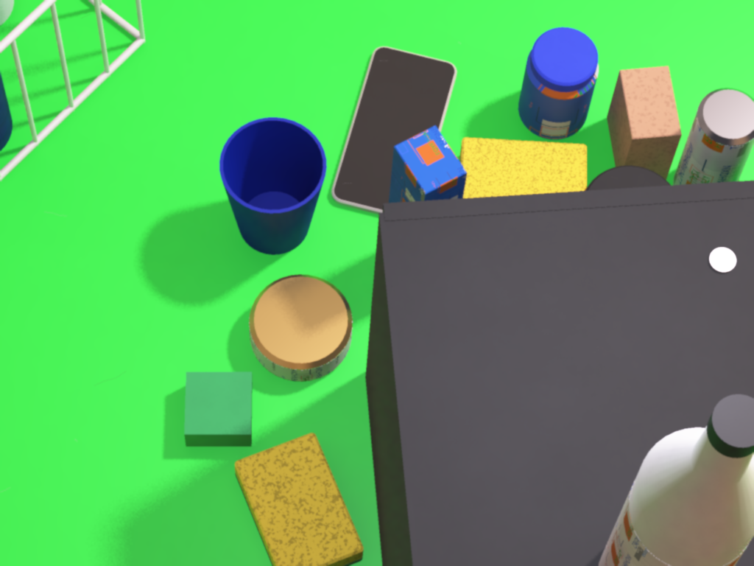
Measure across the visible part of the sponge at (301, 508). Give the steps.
Actual size ≈ 7.1 cm
Edges: (257, 527), (340, 493)
Size in pixels = sqrt((340 - 257)^2 + (527 - 493)^2) = 90 px
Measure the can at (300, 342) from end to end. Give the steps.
Actual size ≈ 8.9 cm
Edges: (300, 274), (300, 381)
Size in pixels = 381 - 274 = 107 px
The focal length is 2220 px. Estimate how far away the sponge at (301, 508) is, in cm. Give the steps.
Depth = focal length * actual size / size in pixels = 2220 * 7.1 / 90 = 175.1 cm
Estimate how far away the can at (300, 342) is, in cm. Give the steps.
Depth = focal length * actual size / size in pixels = 2220 * 8.9 / 107 = 184.7 cm
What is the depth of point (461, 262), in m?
1.53
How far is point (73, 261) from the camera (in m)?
1.87
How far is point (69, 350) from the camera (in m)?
1.84
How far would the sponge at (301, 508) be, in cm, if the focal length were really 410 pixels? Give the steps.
Depth = focal length * actual size / size in pixels = 410 * 7.1 / 90 = 32.3 cm
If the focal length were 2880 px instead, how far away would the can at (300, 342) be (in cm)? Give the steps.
Depth = focal length * actual size / size in pixels = 2880 * 8.9 / 107 = 239.6 cm
